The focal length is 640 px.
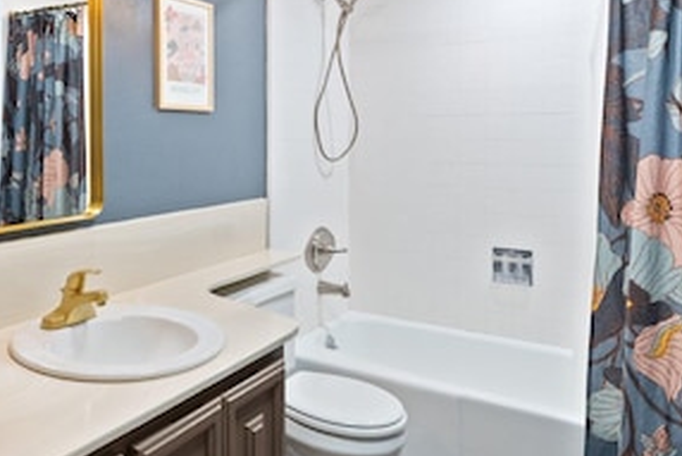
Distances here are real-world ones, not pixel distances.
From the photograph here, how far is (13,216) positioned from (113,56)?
0.60 metres

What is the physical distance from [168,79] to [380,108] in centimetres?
141

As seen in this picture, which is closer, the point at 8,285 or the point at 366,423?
the point at 8,285

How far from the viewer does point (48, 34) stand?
158 centimetres

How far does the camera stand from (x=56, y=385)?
3.99 ft

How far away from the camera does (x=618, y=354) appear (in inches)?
95.1

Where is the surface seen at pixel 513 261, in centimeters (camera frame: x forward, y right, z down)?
(307, 69, 11)

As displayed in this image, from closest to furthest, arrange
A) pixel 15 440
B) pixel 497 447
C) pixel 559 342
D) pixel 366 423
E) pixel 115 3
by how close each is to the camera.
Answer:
pixel 15 440 < pixel 115 3 < pixel 366 423 < pixel 497 447 < pixel 559 342

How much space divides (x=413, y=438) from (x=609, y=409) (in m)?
0.67

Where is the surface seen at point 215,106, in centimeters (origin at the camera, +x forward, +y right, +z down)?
(228, -47, -45)

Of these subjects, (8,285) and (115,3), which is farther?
(115,3)

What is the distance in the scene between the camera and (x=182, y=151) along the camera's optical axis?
83.7 inches

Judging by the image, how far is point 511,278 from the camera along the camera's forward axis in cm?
309

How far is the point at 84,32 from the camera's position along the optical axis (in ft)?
5.56

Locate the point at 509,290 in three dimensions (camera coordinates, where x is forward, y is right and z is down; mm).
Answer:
(3097, 672, 238)

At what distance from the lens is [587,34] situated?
2839 millimetres

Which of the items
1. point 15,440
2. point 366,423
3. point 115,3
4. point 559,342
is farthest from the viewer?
point 559,342

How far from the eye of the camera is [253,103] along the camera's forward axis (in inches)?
99.6

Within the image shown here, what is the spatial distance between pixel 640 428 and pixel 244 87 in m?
1.69

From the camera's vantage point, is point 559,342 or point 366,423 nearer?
point 366,423

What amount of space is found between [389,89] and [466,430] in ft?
4.95

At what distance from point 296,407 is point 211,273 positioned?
500mm

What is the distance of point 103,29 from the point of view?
5.73ft
